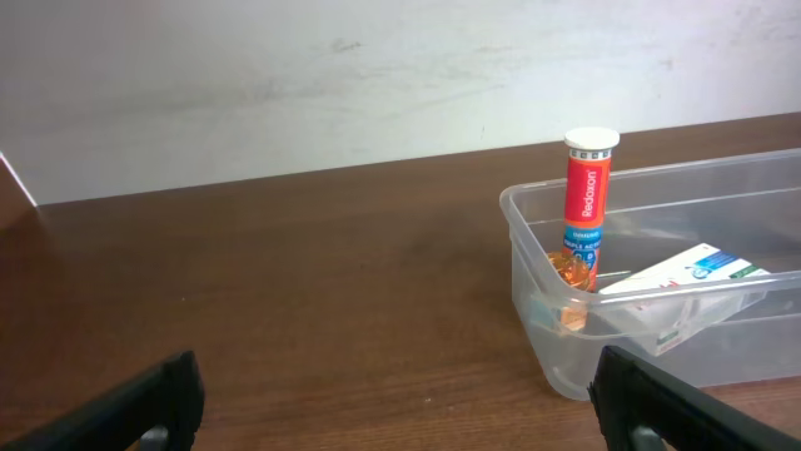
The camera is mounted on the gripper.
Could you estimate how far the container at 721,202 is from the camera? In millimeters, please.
329
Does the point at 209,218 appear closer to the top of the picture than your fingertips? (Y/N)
Y.
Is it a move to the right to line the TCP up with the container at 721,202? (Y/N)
Y.
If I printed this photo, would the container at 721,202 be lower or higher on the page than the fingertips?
Higher.
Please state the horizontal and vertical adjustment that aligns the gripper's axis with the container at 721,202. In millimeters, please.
262 to the right, 55 down
